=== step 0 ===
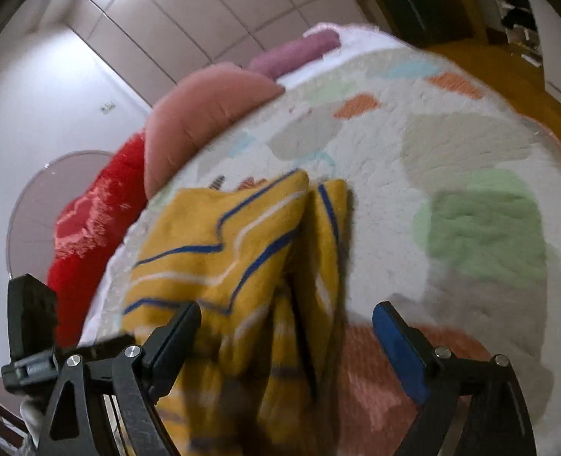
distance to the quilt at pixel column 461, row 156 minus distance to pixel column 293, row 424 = 0.04 metres.
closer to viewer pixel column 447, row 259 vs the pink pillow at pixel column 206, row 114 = Pixel column 447, row 259.
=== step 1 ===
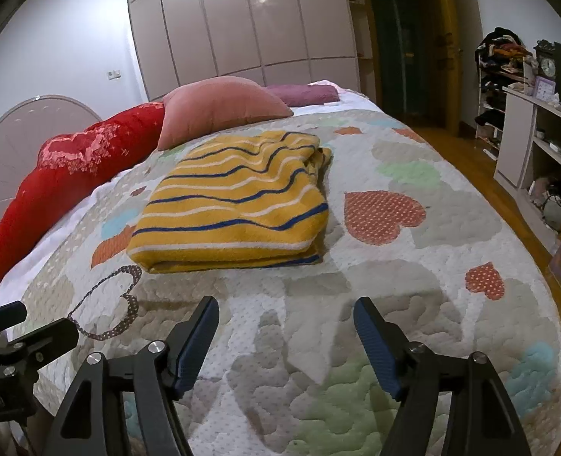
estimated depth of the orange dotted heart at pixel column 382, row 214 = 0.23 metres.
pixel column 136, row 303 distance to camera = 0.20 metres.
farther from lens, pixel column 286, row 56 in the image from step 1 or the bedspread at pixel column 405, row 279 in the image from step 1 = Pixel column 286, row 56 in the image from step 1.
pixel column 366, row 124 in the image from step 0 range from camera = 0.22 metres.
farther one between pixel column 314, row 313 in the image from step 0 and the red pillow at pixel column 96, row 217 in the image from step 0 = The red pillow at pixel column 96, row 217 in the image from step 0.
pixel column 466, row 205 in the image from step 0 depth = 0.11 metres.
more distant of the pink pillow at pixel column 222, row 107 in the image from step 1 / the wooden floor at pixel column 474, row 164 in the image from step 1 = The wooden floor.
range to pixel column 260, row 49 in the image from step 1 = 1.64 metres.
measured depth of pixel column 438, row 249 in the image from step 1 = 0.18 metres.
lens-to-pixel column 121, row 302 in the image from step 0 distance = 0.38 metres.
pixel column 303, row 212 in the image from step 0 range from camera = 0.16 metres.
